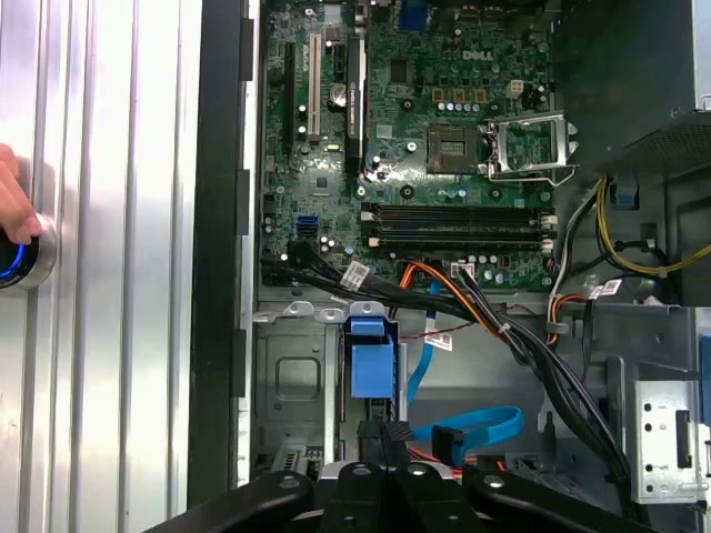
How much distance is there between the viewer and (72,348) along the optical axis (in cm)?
36.9

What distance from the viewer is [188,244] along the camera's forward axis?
1.240 ft

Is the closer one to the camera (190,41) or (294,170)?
(294,170)

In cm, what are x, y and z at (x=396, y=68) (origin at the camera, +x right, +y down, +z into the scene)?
(3.7, -17.3, 37.3)

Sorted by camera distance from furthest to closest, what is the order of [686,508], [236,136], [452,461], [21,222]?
[21,222] → [686,508] → [236,136] → [452,461]

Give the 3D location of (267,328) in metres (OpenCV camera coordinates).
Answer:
(-0.072, 0.047, 0.370)

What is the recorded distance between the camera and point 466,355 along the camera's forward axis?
381 millimetres

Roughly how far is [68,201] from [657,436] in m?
0.451

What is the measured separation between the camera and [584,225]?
38.0 cm

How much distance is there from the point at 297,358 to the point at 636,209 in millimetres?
323

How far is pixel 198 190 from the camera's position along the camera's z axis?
0.204 meters

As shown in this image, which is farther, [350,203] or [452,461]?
[350,203]

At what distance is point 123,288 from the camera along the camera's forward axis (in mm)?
374

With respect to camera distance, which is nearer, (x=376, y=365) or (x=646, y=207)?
(x=376, y=365)

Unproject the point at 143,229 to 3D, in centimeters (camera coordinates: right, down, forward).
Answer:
(-18.0, -3.6, 37.7)

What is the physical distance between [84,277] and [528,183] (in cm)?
38.3

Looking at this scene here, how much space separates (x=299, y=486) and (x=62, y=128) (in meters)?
0.405

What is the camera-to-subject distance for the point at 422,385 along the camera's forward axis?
14.85 inches

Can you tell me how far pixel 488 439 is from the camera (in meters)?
0.192

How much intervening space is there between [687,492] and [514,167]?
0.830 feet

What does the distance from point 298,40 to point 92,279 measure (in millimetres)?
268

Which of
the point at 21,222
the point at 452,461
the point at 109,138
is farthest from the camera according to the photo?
the point at 109,138

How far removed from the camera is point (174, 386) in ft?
1.216
